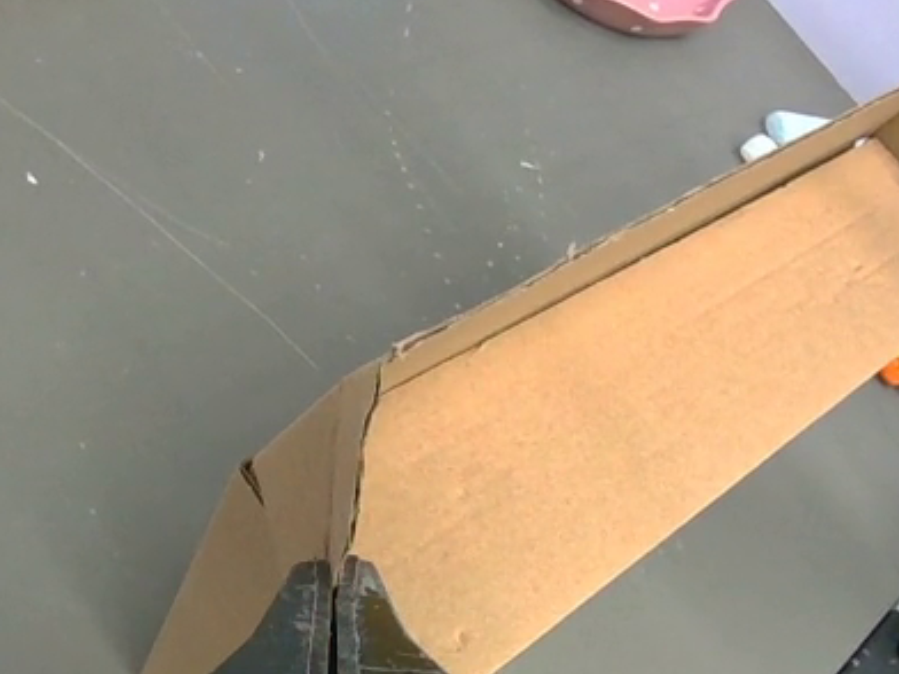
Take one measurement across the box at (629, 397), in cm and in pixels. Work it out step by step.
True size: about 6.4 cm
Edge pixels: (535, 278), (711, 501)
Size in pixels = sqrt((711 - 535)^2 + (501 - 278)^2) = 284 px
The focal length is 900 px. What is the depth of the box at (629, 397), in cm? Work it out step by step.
Depth = focal length * true size / size in pixels = 900 * 6.4 / 284 = 20.3 cm
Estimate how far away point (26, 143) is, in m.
0.399
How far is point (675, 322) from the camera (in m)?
0.220
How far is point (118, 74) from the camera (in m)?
0.431
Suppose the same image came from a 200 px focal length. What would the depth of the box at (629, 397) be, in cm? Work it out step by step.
Depth = focal length * true size / size in pixels = 200 * 6.4 / 284 = 4.5 cm
